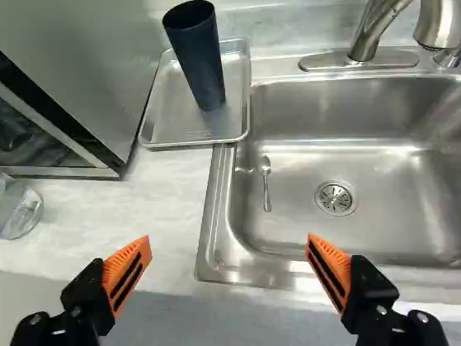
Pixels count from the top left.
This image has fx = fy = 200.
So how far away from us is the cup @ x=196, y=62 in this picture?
34 centimeters
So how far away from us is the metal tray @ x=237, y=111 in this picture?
42 centimeters
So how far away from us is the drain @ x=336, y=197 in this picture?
55 centimeters
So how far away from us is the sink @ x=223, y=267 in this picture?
32 centimeters
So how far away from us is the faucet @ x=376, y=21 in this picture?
34 centimeters
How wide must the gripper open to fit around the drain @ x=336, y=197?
10 centimeters
